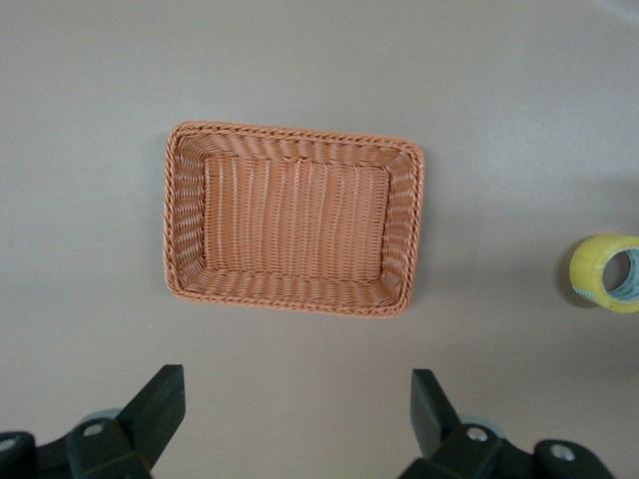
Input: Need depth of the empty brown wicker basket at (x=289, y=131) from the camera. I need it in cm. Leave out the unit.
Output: 50.7
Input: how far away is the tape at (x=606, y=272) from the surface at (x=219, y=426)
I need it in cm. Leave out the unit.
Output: 65.4
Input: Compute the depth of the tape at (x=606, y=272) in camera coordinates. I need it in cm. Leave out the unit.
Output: 58.6
